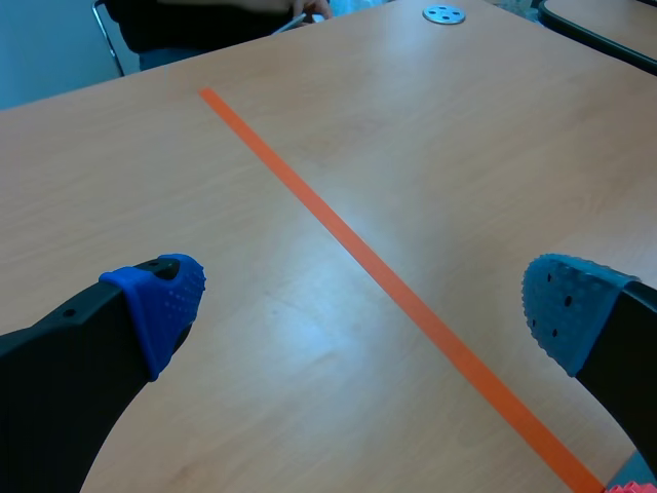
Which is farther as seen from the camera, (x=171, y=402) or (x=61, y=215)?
(x=61, y=215)

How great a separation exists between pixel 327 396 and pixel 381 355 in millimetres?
52

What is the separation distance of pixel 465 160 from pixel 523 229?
4.09 inches

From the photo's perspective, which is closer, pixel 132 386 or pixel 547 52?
pixel 132 386

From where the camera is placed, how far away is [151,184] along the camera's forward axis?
0.41 m

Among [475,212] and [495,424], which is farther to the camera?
[475,212]

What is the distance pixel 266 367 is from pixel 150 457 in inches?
3.76

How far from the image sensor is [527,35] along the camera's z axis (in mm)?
615

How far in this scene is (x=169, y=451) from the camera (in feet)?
0.88

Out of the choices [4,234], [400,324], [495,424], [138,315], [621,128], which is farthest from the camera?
[621,128]

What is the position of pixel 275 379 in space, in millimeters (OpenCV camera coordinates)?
(-42, 93, 300)

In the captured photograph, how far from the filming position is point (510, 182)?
429 millimetres

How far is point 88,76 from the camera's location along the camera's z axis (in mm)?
929

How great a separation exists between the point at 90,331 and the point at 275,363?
24.2cm

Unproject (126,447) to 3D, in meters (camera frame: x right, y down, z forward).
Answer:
(-0.138, 0.130, 0.270)

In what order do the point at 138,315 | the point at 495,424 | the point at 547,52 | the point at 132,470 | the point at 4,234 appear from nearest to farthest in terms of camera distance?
the point at 138,315
the point at 132,470
the point at 495,424
the point at 4,234
the point at 547,52

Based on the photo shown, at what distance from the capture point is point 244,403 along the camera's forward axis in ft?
0.95

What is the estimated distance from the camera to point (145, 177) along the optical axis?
0.41m

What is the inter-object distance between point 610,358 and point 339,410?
0.755ft

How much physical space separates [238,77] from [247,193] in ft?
0.69

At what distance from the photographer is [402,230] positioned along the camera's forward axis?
385 millimetres

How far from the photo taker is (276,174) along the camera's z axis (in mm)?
424

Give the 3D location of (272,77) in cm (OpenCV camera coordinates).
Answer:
(-7.8, -23.2, 52.7)
